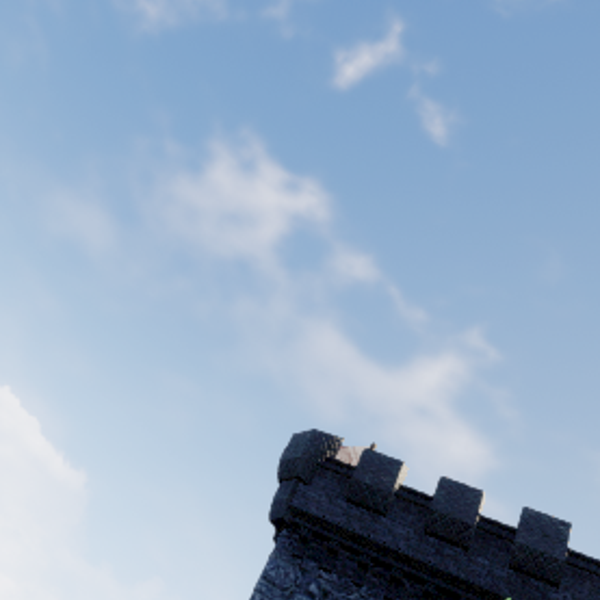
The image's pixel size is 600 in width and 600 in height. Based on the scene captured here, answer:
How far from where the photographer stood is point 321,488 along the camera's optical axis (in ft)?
79.4

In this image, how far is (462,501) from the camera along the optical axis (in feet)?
75.5

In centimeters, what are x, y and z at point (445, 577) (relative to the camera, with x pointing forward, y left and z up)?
(2210, -409, -797)

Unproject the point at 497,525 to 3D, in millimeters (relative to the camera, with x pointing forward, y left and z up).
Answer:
(23013, -5865, -6715)

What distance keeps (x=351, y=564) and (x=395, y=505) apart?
226 centimetres

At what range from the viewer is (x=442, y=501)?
75.6ft

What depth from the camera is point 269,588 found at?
22.7 metres

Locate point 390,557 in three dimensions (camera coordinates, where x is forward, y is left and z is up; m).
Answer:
(22.65, -2.60, -7.67)

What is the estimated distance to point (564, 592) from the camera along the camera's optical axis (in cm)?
2157

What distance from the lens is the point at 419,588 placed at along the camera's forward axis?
2238cm

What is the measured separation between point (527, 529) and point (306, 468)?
272 inches

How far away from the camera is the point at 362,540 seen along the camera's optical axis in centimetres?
2296

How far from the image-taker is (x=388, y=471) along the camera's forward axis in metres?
23.9

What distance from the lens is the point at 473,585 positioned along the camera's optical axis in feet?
71.6
